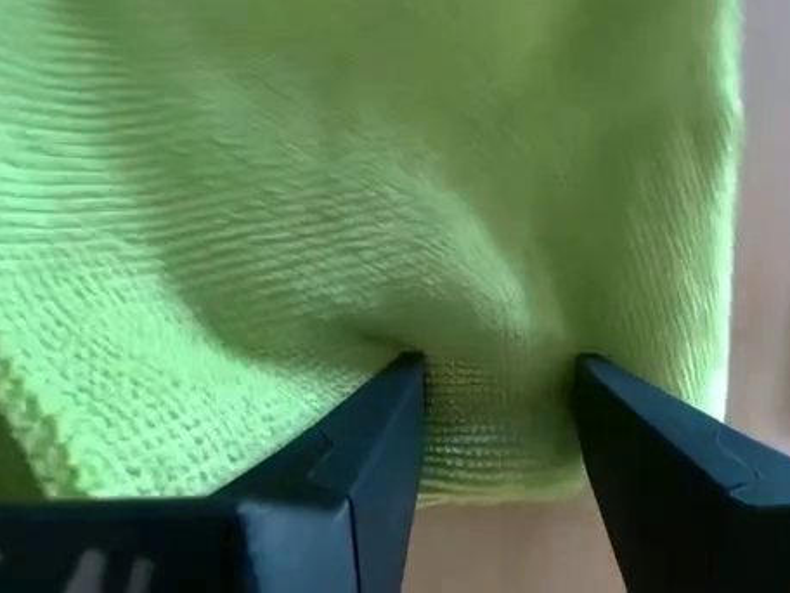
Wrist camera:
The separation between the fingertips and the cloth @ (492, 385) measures 0.5 centimeters.
